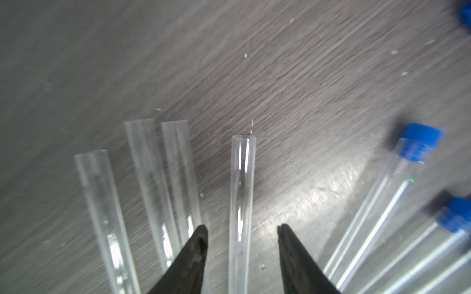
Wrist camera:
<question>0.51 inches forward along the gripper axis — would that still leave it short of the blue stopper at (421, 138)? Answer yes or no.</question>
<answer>yes</answer>
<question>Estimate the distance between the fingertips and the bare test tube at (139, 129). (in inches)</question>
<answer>Approximately 3.6 inches.</answer>
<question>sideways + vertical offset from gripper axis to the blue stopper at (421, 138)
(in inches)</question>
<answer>Needs 4.3 inches right and 1.8 inches up to point at the blue stopper at (421, 138).</answer>
